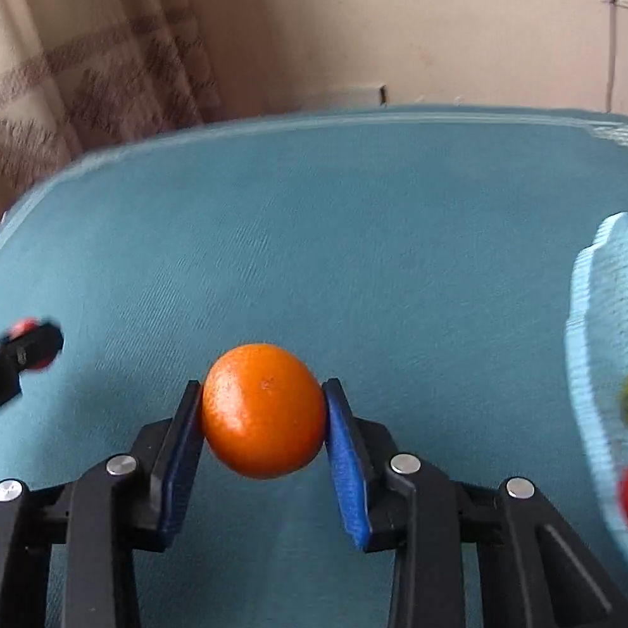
the orange at (261,403) aperture needed: 34mm
the orange at (261,403) camera distance: 99mm
